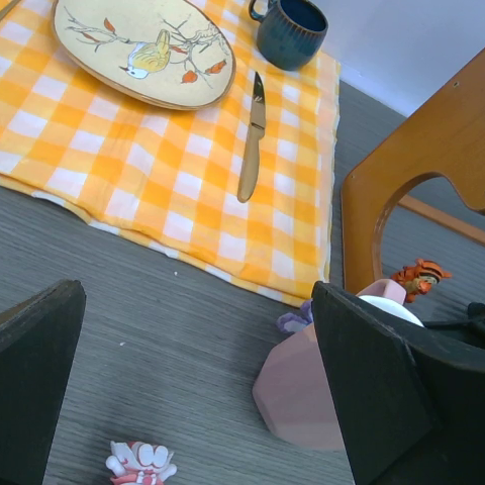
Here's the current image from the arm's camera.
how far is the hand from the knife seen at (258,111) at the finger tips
36.0cm.
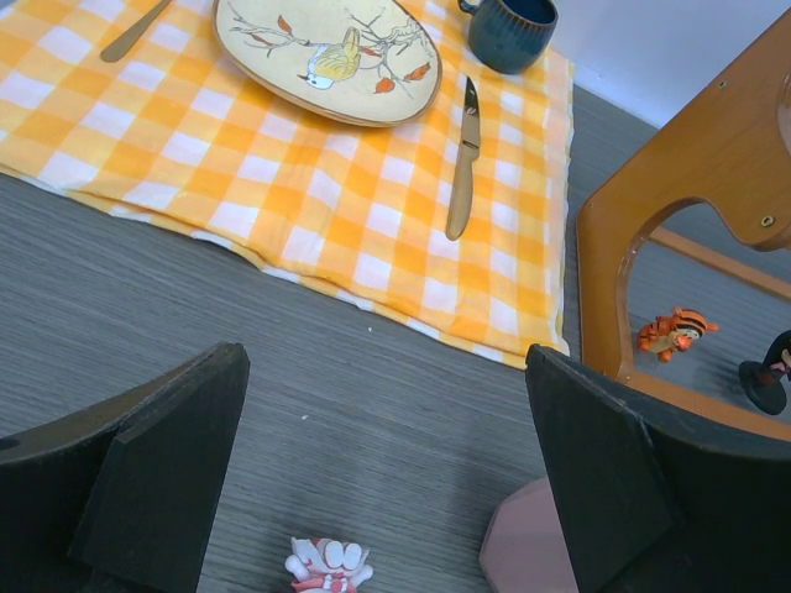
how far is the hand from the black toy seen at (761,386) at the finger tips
39.1cm.
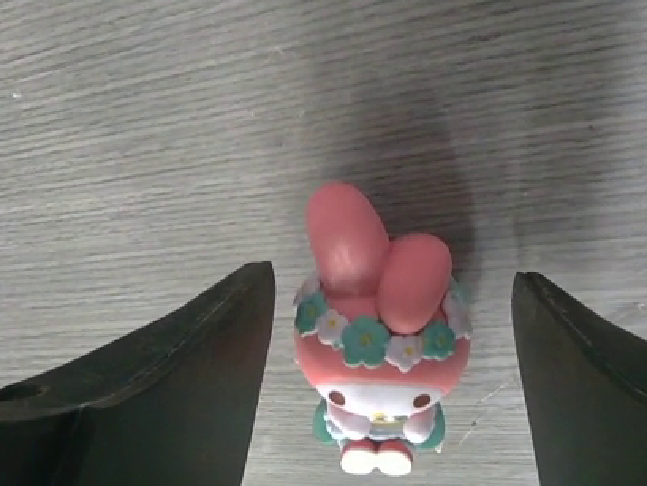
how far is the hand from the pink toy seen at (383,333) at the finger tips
1.8cm.
